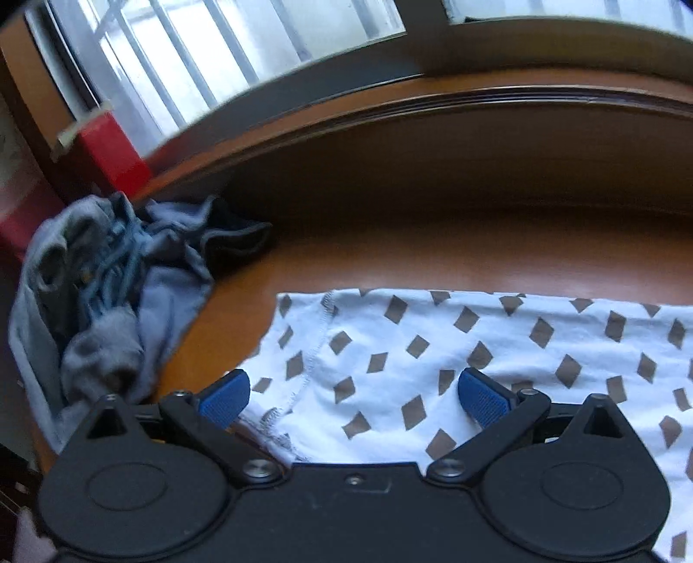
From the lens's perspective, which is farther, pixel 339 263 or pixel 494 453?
pixel 339 263

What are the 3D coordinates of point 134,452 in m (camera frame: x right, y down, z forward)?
(-0.047, 0.034, 0.051)

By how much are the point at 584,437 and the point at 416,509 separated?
4.6 cm

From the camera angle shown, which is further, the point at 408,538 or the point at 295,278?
the point at 295,278

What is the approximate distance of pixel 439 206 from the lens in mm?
282

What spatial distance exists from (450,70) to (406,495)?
354 mm

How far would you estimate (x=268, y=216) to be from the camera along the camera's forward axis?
36.1 cm

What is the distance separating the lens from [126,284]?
27.1 centimetres

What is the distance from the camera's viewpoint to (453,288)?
8.43 inches

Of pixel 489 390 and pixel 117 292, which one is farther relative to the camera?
pixel 117 292

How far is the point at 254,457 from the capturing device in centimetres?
6.0

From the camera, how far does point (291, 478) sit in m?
0.05

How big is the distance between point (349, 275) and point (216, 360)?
134mm

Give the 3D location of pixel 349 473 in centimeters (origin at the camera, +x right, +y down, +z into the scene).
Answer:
(-0.1, 3.5, 5.6)

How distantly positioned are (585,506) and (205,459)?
75mm

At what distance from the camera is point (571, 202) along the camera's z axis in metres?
0.22

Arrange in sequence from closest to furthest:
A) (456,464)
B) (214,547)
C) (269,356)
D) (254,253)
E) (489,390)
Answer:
(214,547)
(456,464)
(489,390)
(269,356)
(254,253)

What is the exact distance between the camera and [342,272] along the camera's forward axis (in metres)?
0.27

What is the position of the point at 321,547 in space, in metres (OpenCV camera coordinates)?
(-0.005, 0.038, 0.037)

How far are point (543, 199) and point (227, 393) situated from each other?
0.27 meters

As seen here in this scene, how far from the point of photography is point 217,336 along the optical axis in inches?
10.74

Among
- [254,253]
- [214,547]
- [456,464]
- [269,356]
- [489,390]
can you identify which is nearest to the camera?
[214,547]
